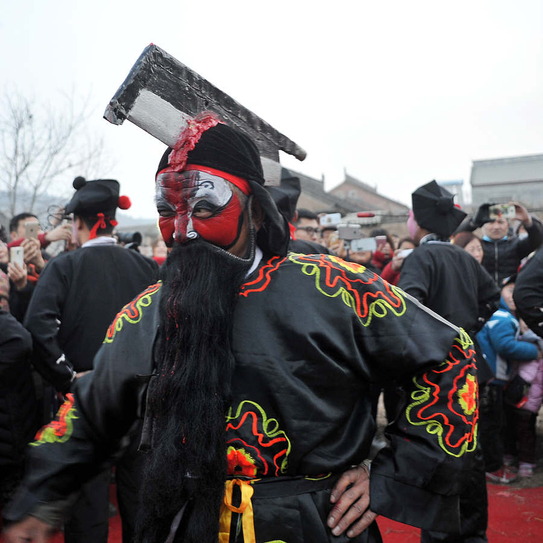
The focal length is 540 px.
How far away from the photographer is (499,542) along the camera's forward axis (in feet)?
12.0

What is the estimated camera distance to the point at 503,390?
16.0 ft

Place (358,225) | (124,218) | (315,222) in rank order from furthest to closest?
(124,218) → (315,222) → (358,225)

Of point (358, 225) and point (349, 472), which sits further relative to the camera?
point (358, 225)

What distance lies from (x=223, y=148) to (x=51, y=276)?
217 cm

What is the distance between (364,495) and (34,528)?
0.96 m

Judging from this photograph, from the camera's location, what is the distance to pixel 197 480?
1464 millimetres

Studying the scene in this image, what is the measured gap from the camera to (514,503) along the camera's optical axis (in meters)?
4.21

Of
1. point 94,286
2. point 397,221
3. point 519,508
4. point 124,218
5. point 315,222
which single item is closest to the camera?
point 94,286

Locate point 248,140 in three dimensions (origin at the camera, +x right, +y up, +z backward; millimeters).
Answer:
(-74, 419, -1734)

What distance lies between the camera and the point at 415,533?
390cm

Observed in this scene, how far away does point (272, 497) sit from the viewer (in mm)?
1535

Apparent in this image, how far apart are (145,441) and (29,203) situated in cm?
1424

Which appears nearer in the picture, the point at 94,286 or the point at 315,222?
the point at 94,286

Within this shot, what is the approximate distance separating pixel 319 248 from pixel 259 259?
2.51 meters

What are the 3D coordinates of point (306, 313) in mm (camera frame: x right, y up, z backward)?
(102, -121, -1563)

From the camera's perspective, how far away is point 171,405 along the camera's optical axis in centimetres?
152

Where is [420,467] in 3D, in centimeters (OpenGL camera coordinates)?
(43, -57, -158)

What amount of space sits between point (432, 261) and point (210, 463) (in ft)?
8.91

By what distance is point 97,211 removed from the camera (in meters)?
3.62

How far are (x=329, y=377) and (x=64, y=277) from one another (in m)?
2.39

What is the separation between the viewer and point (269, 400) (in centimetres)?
153

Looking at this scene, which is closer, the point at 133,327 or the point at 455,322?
the point at 133,327
